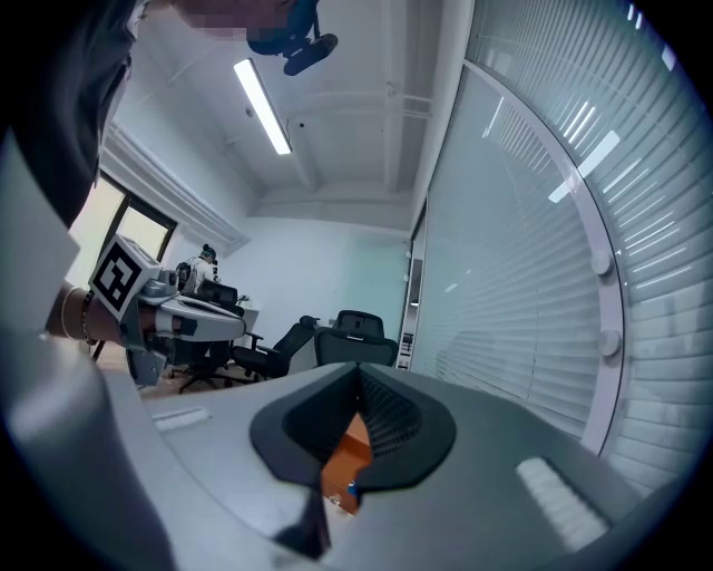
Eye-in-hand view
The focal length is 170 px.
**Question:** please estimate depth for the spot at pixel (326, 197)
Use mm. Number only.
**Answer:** 2740

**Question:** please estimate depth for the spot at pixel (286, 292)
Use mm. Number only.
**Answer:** 2278

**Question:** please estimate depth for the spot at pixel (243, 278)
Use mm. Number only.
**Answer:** 2456

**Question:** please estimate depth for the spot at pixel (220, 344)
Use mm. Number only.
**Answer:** 1224

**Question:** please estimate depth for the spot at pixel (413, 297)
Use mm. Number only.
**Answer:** 2026

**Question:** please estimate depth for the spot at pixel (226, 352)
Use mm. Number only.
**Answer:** 1284

